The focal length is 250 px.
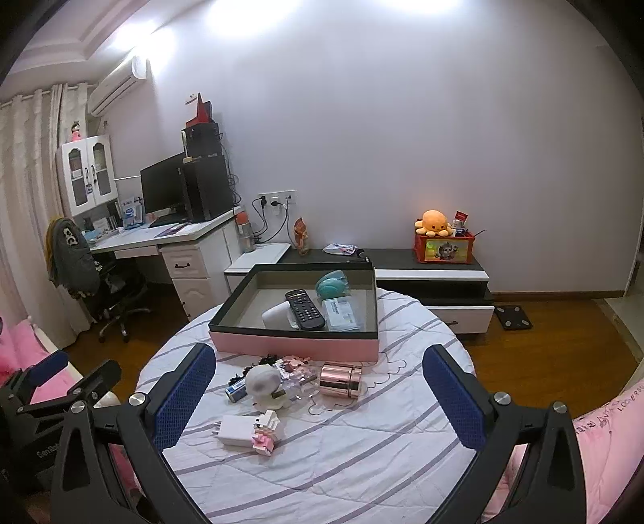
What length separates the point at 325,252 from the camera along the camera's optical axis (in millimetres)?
1526

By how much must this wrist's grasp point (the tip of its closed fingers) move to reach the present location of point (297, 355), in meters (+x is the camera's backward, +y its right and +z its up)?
(-0.252, -0.033, -0.089)

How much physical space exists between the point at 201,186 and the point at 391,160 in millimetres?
1084

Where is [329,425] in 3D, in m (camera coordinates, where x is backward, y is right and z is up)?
(-0.272, 0.016, -0.187)

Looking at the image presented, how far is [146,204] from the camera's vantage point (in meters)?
1.534

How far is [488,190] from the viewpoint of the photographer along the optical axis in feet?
3.896

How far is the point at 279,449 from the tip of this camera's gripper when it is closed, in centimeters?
21.2

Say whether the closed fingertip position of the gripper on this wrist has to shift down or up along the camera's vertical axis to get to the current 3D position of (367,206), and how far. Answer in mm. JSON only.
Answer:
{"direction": "up", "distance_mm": 455}

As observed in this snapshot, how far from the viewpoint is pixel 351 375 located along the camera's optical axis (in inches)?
11.74

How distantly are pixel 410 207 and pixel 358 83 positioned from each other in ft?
2.642

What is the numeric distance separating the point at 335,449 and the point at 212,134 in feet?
5.187

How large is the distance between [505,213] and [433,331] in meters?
1.390

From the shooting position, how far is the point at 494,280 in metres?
1.433

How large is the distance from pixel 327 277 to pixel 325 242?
1.105m

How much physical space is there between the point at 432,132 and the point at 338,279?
1.201 meters

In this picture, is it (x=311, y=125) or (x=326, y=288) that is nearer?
(x=326, y=288)

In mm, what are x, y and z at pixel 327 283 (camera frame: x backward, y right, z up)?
(-499, 21, -14)

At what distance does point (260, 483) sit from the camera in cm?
20.1

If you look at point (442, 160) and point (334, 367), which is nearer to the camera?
point (334, 367)

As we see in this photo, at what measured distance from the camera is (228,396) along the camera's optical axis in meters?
0.316

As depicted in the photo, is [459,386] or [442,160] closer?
[459,386]

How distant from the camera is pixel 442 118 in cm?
106.7

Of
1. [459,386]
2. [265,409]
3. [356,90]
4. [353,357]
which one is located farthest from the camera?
[356,90]

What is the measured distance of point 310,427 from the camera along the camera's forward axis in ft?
0.895

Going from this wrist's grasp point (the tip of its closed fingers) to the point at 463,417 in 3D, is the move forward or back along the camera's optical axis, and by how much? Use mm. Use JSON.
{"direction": "back", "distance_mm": 64}

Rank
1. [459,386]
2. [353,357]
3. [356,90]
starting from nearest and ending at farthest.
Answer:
[459,386], [353,357], [356,90]

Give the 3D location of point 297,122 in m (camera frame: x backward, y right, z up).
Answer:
(-1.260, -0.115, 0.904)
